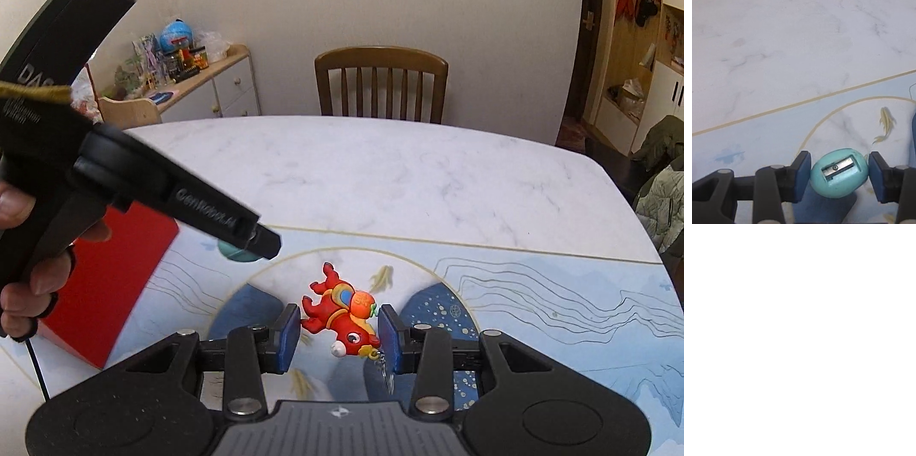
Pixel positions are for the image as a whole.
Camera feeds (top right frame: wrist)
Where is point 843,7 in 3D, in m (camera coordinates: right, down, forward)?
(0.065, -0.181, 0.389)

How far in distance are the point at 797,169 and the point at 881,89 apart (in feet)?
0.74

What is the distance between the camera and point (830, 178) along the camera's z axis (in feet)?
0.46

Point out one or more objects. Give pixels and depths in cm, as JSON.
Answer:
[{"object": "white marble table", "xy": [781, 41], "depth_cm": 34.4}, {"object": "teal egg-shaped pencil sharpener", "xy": [838, 177], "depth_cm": 13.9}]

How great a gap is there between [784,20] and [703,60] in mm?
141

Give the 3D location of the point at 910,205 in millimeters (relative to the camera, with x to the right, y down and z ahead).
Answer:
(33, 31, 68)

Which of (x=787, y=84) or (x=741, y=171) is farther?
(x=787, y=84)

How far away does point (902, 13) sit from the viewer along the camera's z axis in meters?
0.39

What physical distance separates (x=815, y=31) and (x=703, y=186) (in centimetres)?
31.3

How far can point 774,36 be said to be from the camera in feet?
1.14

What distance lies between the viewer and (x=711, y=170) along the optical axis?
0.824ft

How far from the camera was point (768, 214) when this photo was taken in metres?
0.07

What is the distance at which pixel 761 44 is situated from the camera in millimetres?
341

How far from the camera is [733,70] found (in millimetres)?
317

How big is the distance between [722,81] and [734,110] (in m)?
0.05

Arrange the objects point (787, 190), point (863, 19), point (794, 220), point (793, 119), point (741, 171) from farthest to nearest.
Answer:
point (863, 19), point (793, 119), point (741, 171), point (794, 220), point (787, 190)

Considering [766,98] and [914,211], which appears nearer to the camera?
[914,211]

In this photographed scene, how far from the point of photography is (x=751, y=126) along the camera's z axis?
0.28 meters
